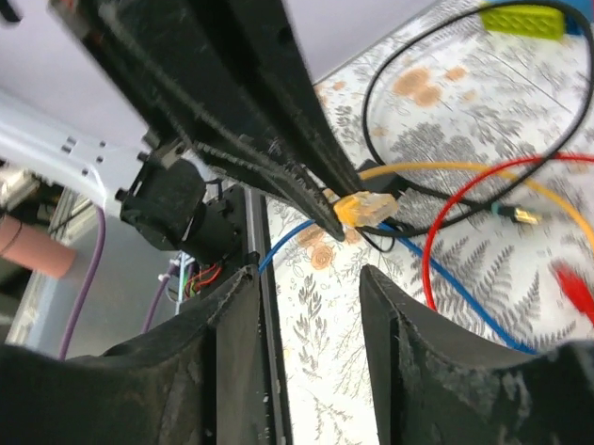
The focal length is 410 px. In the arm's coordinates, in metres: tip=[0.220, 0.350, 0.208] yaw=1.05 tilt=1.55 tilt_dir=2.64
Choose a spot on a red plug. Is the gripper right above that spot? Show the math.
Red plug: at (571, 282)
Going straight down, the gripper lands at: (471, 399)
Offset right in the picture ≈ 0.086 m
Offset up in the picture ≈ 0.060 m
Picture right, in the arm's axes = (cos(yaw), sin(yaw)) = (cos(1.05), sin(1.05)) = (0.498, 0.867)
Picture up, in the arm's axes = (-sin(yaw), cos(yaw)) = (-0.867, 0.498)
Move = offset right × picture right + offset up × picture up = 0.086 × (0.498, 0.867) + 0.060 × (-0.867, 0.498) = (-0.009, 0.104) m
Target = tip + move = (0.220, 0.350) + (-0.009, 0.104) = (0.211, 0.454) m
Length of the move = √((-0.009)² + 0.104²) = 0.104 m
Lined up (within 0.02 m)? 0.104 ≥ 0.02, so no
